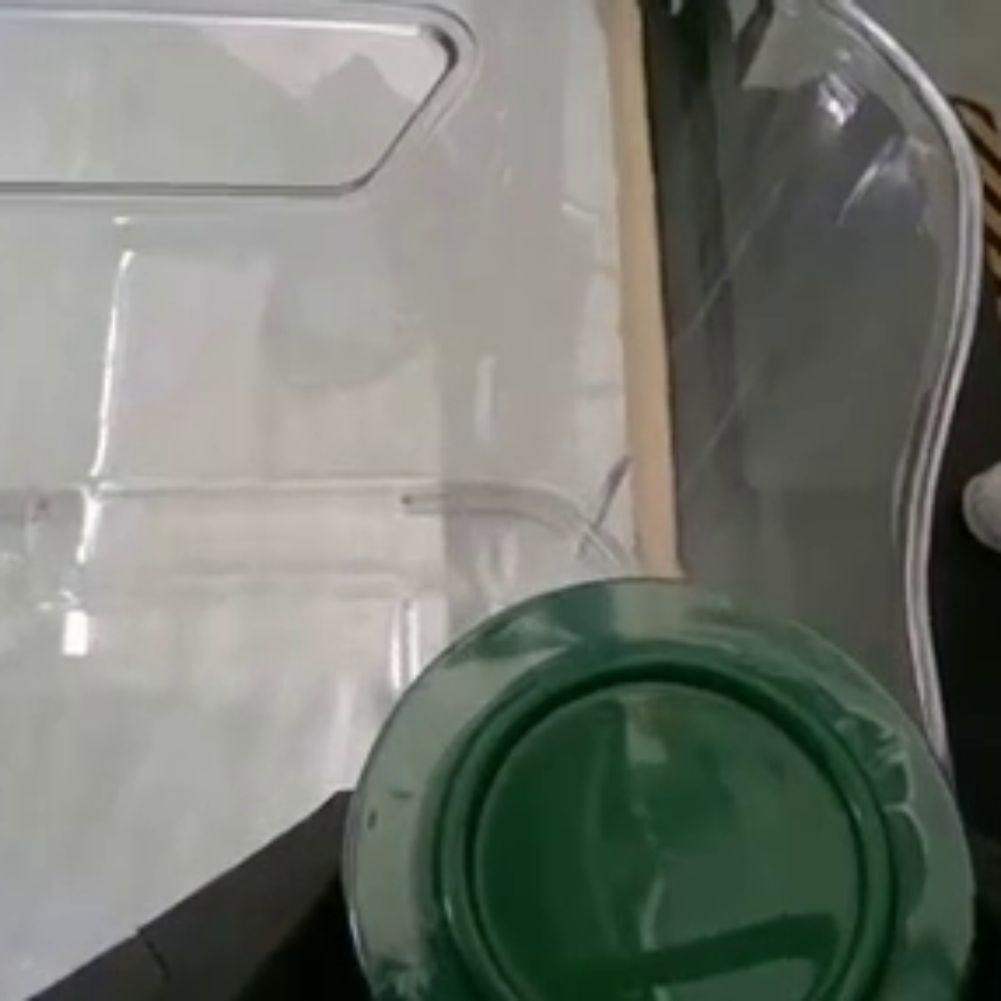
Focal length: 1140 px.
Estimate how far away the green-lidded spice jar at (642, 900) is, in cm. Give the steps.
True span ≈ 4.3 cm
Edge pixels: (372, 990), (950, 798)
Span in the image = √((950 − 372)² + (990 − 798)²) = 609 px
Distance from the camera = focal length × true span / span in the image = 1140 × 4.3 / 609 = 8.0 cm
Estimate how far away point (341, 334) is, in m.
0.215
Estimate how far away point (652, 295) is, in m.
0.223
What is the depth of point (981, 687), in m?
1.105
